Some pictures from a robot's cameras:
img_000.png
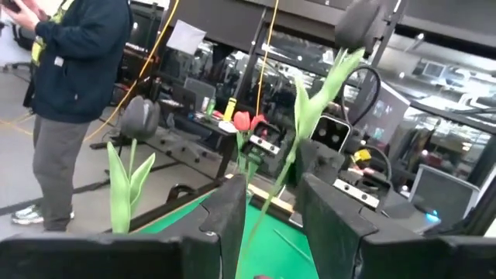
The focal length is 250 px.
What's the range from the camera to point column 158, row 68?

~2.36 m

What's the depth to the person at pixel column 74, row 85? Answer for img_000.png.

~1.09 m

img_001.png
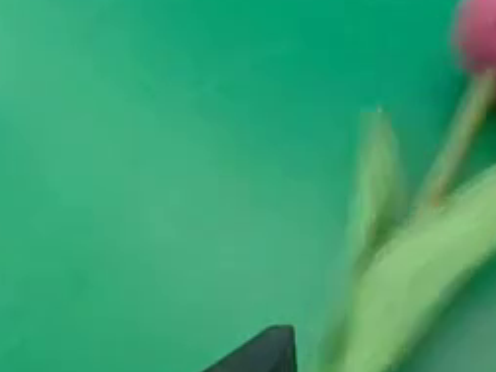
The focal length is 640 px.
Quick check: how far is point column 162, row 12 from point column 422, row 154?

~0.10 m

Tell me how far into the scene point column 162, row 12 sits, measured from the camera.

~0.22 m

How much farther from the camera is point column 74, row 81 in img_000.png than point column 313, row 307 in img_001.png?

0.92 m

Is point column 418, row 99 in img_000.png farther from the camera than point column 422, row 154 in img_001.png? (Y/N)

Y

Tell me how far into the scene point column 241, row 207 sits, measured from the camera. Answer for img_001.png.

~0.18 m

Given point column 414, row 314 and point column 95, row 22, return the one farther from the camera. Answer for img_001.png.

point column 95, row 22

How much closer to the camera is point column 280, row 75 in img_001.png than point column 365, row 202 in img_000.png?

0.07 m

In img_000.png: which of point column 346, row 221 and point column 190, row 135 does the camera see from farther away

point column 190, row 135

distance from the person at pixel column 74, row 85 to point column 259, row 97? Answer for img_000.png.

~2.77 m

